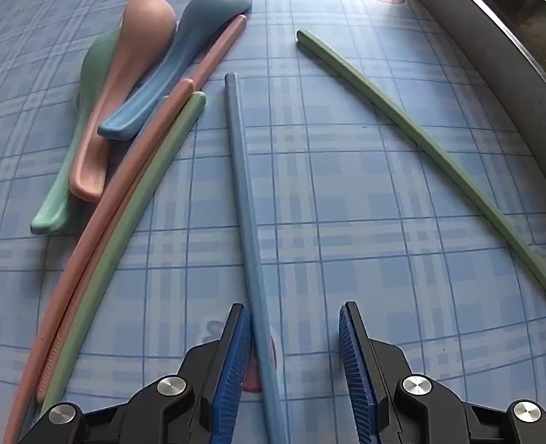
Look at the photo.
the green chopstick at pixel (118, 228) distance to camera: 136 millimeters.
camera range to the pink chopstick at pixel (132, 168): 142 millimeters.
closest between pixel (58, 93) and the blue chopstick at pixel (247, 205): The blue chopstick at pixel (247, 205).
camera depth of the metal tray at pixel (535, 86): 140 millimeters.
